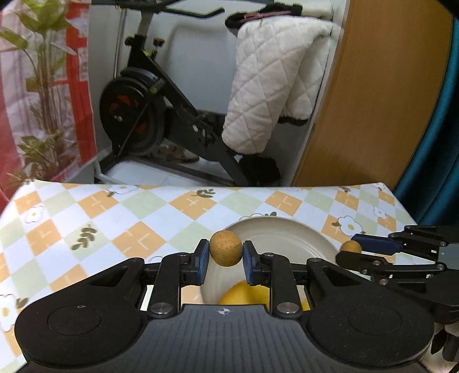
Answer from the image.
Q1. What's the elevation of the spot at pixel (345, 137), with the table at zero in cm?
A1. 7.8 centimeters.

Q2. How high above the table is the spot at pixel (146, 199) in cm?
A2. 0.0 centimeters.

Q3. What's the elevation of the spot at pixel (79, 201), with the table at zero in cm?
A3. 0.0 centimeters.

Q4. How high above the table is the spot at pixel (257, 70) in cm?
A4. 16.5 centimeters.

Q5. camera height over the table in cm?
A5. 23.3 centimeters.

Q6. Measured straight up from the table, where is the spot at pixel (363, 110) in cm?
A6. 16.6 centimeters.

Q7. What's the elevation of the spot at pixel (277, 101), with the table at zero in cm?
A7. 8.7 centimeters.

